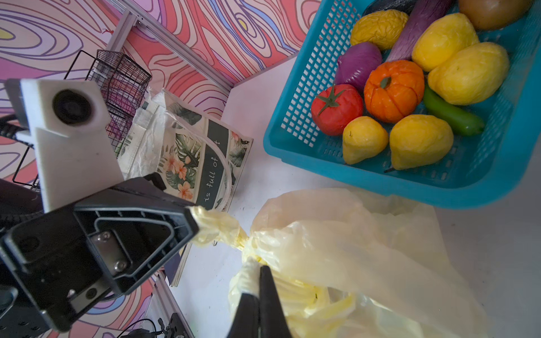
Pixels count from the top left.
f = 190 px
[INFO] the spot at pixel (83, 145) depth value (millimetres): 135
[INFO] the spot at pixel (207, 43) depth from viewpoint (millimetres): 650
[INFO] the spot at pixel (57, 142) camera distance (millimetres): 123
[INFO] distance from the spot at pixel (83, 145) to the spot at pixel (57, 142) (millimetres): 13
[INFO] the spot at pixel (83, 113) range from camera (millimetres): 129
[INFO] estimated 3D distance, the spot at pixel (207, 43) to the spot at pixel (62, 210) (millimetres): 685
